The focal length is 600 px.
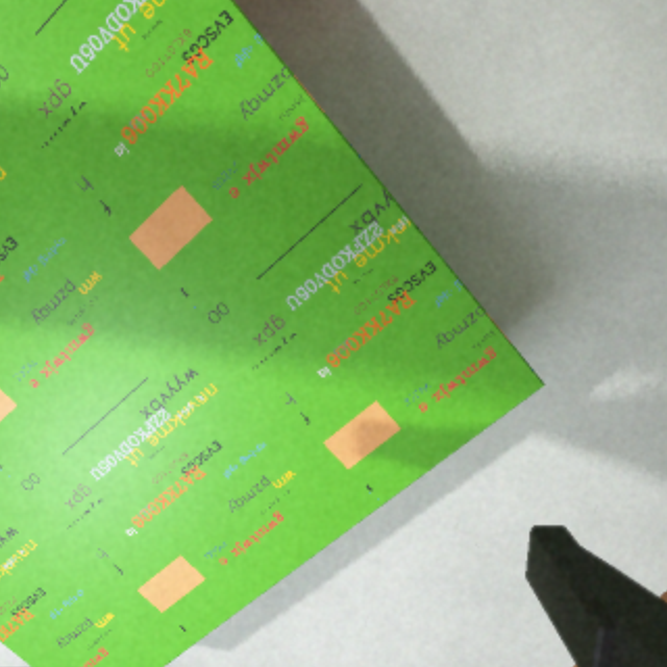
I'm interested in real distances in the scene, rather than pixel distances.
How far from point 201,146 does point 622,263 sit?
6.18 inches

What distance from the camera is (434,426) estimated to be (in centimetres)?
19.1

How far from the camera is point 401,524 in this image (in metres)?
0.25

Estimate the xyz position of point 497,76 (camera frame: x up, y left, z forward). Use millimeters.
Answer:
(85, -54, 212)

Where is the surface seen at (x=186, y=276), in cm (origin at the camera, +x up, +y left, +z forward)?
(1.7, 4.4, 17.5)

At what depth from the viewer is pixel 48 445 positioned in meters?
0.19

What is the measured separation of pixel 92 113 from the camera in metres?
0.16

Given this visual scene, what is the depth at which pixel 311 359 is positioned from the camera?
7.23 inches

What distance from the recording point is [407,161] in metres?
0.22

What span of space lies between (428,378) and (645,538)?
146 mm

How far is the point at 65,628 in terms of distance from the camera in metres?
0.20

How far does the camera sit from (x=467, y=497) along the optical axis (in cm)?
25.2
